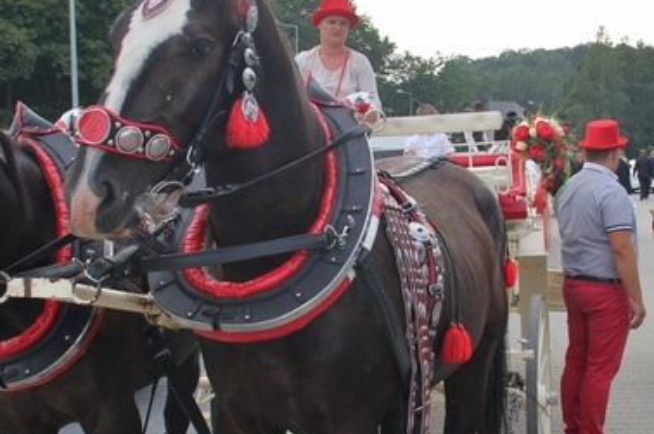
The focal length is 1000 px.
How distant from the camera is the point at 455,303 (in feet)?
12.7

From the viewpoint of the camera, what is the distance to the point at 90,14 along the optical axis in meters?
37.7

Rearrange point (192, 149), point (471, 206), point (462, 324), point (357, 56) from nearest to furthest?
point (192, 149), point (462, 324), point (471, 206), point (357, 56)

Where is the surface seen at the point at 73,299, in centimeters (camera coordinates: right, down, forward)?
(-79, 26, 315)

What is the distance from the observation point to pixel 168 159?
99.3 inches

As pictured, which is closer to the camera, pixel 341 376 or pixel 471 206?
pixel 341 376

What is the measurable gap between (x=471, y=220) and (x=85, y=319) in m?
1.97

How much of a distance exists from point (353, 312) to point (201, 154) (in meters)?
0.73

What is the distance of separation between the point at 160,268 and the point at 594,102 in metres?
68.2

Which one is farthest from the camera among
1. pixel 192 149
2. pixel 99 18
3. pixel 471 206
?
pixel 99 18

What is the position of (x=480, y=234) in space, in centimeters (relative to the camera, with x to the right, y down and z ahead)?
(71, 8, 462)

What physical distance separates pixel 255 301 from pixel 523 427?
4735mm

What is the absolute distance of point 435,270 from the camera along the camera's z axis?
350 centimetres

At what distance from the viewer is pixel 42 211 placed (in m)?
3.58

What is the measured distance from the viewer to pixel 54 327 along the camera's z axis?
3.34 metres

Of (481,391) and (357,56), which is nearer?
(481,391)

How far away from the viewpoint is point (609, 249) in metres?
6.22

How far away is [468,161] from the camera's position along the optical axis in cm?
724

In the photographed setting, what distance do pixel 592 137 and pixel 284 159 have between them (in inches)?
152

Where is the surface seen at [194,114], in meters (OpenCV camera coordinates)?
(-0.34, -0.26, 2.61)

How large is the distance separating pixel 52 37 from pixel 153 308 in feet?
113

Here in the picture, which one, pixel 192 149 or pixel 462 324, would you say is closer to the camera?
pixel 192 149

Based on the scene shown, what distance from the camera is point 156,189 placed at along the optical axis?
2.51m
